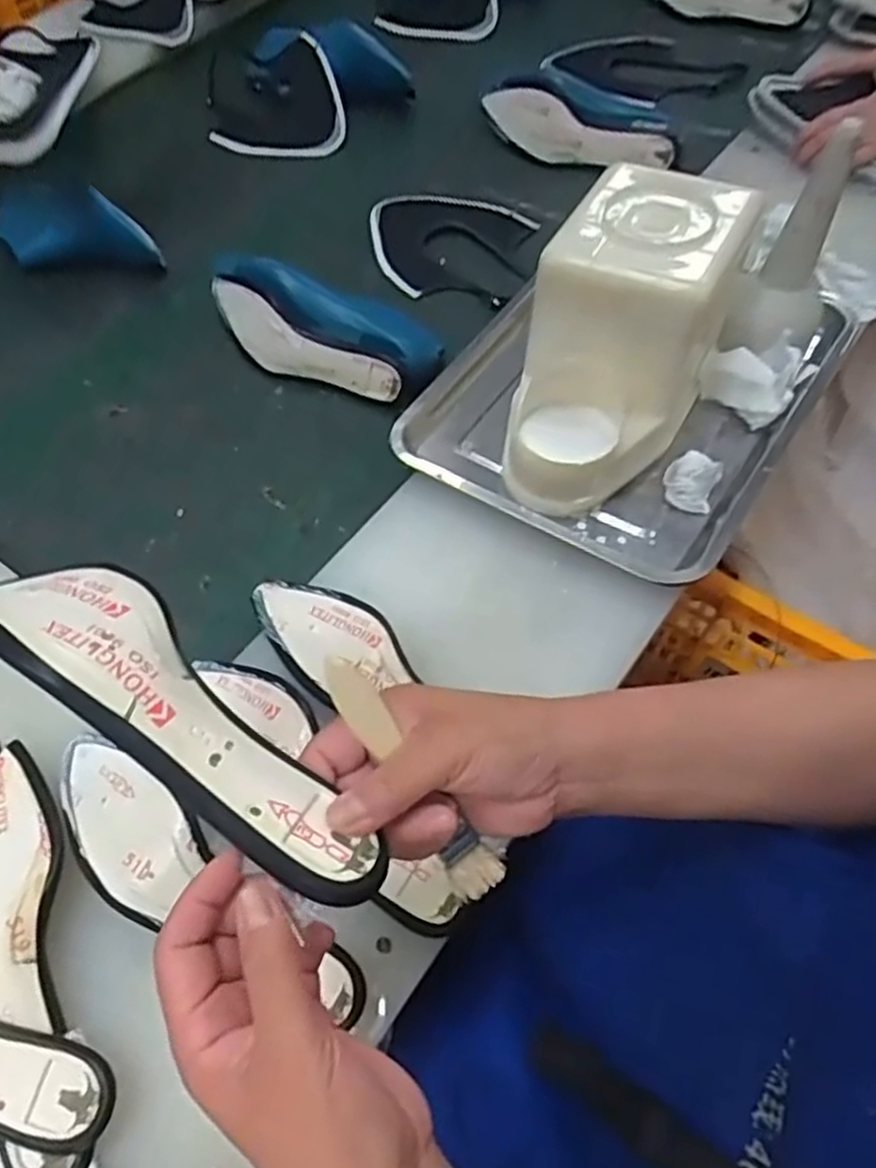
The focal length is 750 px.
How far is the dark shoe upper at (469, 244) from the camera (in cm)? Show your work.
Edges: (369, 214), (547, 237)
Real span ≈ 21.4 cm
Span in pixels = sqrt((547 - 369)^2 + (237 - 214)^2) = 179 px
Depth = focal length * real span / span in pixels = 750 * 21.4 / 179 = 89.7 cm
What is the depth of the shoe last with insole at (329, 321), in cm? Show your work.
Edges: (212, 281), (439, 372)
Real span ≈ 25.9 cm
Span in pixels = sqrt((439 - 212)^2 + (372 - 281)^2) = 245 px
Depth = focal length * real span / span in pixels = 750 * 25.9 / 245 = 79.3 cm
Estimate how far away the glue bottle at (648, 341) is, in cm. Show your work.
Edges: (673, 171), (556, 517)
Real span ≈ 29.4 cm
Span in pixels = sqrt((673 - 556)^2 + (517 - 171)^2) = 365 px
Depth = focal length * real span / span in pixels = 750 * 29.4 / 365 = 60.4 cm
